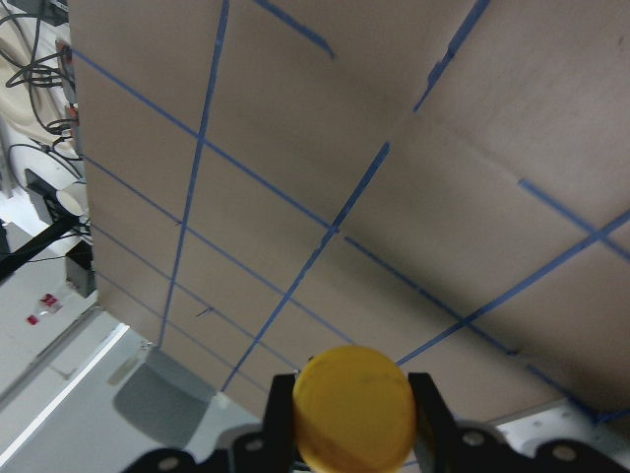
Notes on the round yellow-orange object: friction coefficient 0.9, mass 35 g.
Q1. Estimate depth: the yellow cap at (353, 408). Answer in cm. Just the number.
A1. 15.0

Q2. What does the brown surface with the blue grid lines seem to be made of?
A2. It seems to be made of cardboard or a similar brown board.

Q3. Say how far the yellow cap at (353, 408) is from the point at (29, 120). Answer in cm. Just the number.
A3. 114.1

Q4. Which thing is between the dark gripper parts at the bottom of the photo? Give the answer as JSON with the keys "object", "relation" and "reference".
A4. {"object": "round yellow-orange object", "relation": "between", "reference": "dark gripper parts"}

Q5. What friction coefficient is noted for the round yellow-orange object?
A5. The noted friction coefficient is 0.9.

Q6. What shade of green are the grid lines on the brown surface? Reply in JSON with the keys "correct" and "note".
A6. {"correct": false, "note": "The grid lines are blue, not green."}

